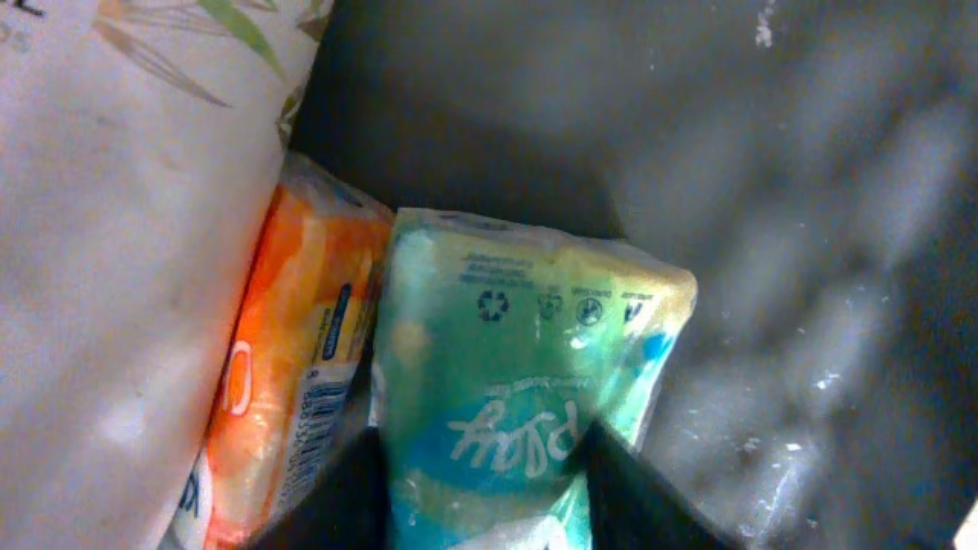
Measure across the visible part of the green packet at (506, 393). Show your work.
Actual size ≈ 4.8 cm
Endpoints: (373, 369), (643, 419)
Size in the image = √((643 − 373)² + (419 − 369)²) = 275 px
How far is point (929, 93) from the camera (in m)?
0.094
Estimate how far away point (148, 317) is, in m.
0.074
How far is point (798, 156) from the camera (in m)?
0.099
